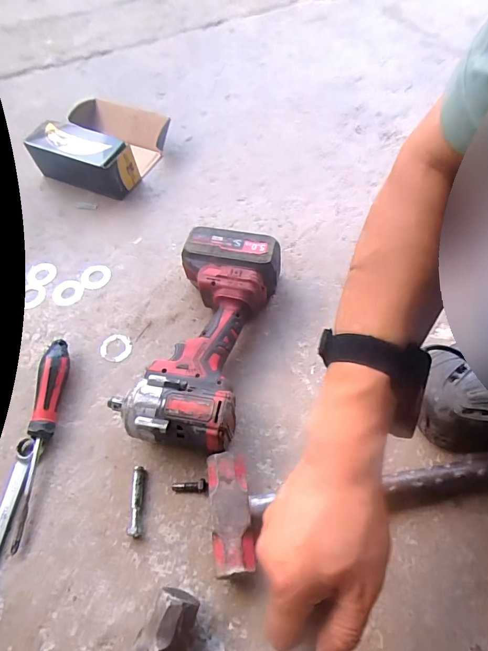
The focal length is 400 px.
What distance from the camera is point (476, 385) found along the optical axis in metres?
0.411

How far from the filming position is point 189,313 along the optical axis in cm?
54.4

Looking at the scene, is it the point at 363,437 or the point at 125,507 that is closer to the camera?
the point at 363,437

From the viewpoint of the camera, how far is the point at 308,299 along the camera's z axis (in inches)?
21.50

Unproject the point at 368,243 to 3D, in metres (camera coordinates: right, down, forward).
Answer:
(0.089, -0.058, 0.287)

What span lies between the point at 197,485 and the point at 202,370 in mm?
120

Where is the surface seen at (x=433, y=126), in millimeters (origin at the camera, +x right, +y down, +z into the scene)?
(126, -132, 269)

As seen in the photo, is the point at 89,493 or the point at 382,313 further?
the point at 89,493

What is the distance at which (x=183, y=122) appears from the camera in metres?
0.757

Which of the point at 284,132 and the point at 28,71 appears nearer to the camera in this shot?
the point at 284,132

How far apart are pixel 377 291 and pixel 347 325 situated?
0.101 ft

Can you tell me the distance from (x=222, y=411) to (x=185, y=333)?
156mm

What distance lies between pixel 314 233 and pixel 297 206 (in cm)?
6.4

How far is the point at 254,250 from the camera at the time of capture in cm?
49.2

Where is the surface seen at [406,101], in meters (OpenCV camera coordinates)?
(0.303, -0.416, 0.749)

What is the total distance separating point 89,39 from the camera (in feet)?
3.107

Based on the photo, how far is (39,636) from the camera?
1.228ft

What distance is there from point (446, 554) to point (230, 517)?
0.211 metres

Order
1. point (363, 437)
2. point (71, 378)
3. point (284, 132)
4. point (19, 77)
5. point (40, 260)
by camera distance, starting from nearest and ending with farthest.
point (363, 437) < point (71, 378) < point (40, 260) < point (284, 132) < point (19, 77)

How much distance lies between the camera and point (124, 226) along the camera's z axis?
0.631 metres

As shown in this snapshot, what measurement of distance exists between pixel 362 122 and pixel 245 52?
12.99 inches

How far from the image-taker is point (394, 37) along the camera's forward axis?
33.89 inches

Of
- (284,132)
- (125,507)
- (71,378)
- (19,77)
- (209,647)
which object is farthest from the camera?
(19,77)
